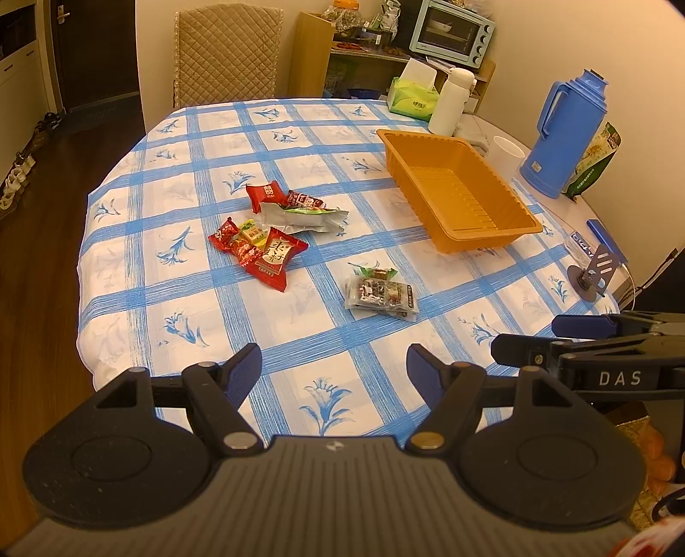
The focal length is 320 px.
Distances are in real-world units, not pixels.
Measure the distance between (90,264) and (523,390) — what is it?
463mm

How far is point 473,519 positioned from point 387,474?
0.75 inches

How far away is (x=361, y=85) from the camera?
1.509 meters

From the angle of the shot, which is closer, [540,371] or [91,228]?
[540,371]

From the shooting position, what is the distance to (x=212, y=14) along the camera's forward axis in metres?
0.850

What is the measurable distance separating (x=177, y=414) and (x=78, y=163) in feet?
7.280

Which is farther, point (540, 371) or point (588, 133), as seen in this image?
point (588, 133)

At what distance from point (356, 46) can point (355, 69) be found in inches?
15.15

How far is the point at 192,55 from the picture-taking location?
36.88 inches

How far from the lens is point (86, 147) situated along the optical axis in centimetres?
166.5

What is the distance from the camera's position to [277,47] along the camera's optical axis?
3.480 feet

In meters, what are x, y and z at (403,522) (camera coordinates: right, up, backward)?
(0.011, -0.040, -0.038)

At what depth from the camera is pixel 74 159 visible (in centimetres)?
156.6

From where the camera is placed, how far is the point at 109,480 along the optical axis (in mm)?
39

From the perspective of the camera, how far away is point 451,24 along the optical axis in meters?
1.101

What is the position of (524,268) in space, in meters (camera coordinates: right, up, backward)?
(0.323, 0.005, -0.475)

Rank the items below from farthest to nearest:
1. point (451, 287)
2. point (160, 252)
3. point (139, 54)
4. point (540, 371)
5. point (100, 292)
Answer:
point (139, 54), point (451, 287), point (160, 252), point (100, 292), point (540, 371)
